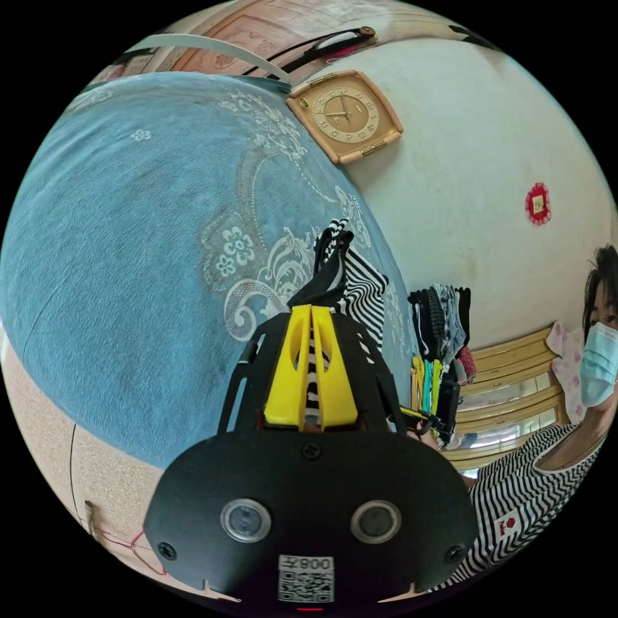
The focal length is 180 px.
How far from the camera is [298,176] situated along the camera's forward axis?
1.053 feet

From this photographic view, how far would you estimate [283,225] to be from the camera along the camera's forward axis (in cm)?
24.3

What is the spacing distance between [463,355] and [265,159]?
69.50 inches

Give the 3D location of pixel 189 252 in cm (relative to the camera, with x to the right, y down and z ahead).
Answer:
(-10.4, -5.2, 12.5)

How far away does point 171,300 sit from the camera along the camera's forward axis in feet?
0.354

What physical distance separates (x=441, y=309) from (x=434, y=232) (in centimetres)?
46.1

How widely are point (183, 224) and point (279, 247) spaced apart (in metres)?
0.124

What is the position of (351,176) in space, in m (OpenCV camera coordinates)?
(0.184, -0.686, 0.734)

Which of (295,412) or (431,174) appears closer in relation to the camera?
(295,412)

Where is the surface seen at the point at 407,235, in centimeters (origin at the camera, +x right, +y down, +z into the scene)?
(53.5, -45.9, 90.4)

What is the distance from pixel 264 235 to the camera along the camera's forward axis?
0.681ft

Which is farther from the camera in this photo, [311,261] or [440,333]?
[440,333]

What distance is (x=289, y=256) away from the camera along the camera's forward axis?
0.778 ft

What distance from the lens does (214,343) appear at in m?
0.131

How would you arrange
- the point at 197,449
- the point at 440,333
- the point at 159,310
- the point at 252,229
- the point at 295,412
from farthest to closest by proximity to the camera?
the point at 440,333 > the point at 252,229 > the point at 159,310 > the point at 295,412 > the point at 197,449

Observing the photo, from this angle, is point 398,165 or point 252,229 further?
point 398,165

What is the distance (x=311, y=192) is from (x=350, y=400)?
0.421 m

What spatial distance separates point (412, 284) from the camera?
1150 mm

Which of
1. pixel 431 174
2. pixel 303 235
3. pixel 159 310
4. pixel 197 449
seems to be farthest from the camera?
pixel 431 174

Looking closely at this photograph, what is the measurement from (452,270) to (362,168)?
33.12 inches

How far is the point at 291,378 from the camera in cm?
7.6

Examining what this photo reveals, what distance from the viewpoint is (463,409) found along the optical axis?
132.7cm

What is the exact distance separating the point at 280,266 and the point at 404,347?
0.735 metres
